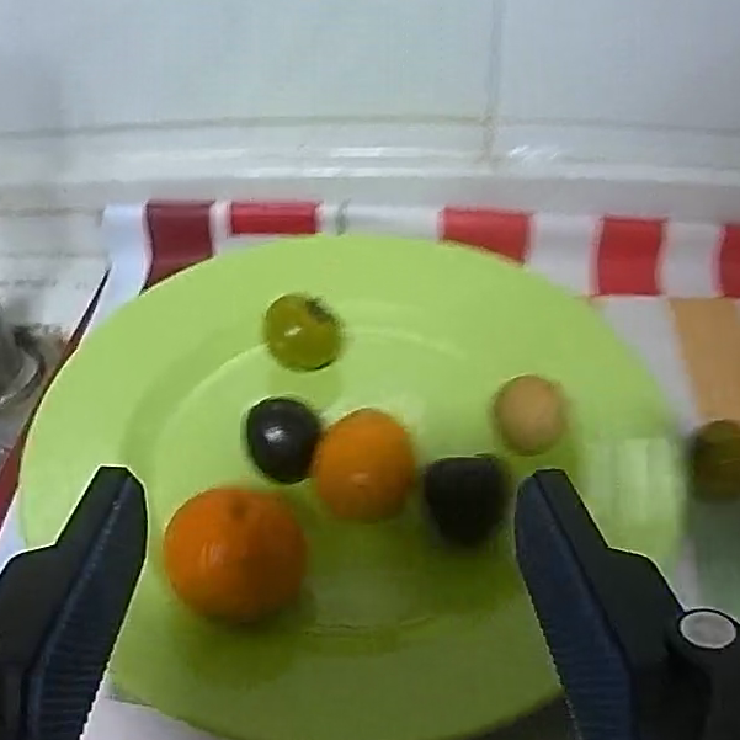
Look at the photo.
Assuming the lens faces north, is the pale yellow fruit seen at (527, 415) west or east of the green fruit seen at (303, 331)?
East.
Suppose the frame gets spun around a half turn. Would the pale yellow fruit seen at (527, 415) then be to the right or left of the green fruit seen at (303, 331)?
Left.
